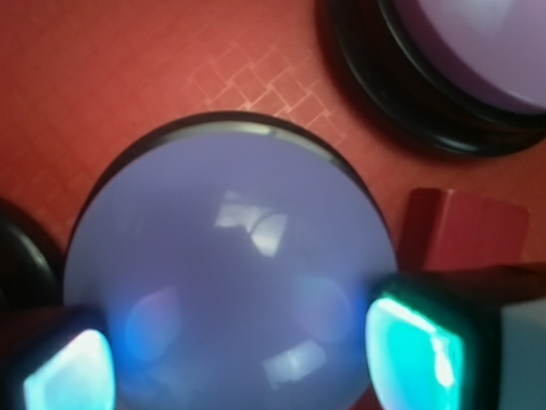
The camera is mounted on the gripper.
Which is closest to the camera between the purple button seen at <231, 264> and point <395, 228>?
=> the purple button seen at <231, 264>
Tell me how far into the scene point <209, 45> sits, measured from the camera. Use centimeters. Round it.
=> 9 centimeters
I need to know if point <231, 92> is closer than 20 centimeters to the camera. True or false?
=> true
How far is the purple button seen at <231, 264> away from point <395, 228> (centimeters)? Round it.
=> 5 centimeters
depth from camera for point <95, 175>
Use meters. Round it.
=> 0.08 meters
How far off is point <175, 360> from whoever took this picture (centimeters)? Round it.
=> 6 centimeters
